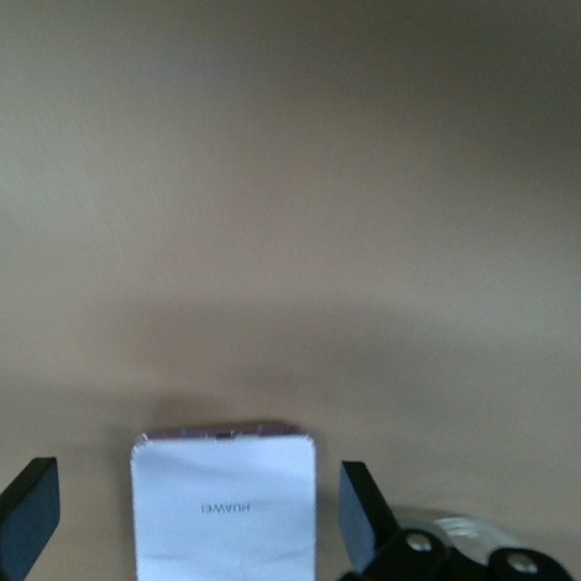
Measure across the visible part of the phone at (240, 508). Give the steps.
Real size ≈ 7.4 cm
Endpoints: (132, 508), (315, 508)
Apparent size = 315 - 132 = 183 px
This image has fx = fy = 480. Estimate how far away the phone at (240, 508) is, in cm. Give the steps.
Distance from the camera = focal length · real size / apparent size = 480 · 7.4 / 183 = 19.4 cm
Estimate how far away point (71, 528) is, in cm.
20.1
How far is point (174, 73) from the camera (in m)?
0.186
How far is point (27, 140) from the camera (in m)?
0.184
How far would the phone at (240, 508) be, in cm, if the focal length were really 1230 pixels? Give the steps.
Distance from the camera = focal length · real size / apparent size = 1230 · 7.4 / 183 = 49.7 cm
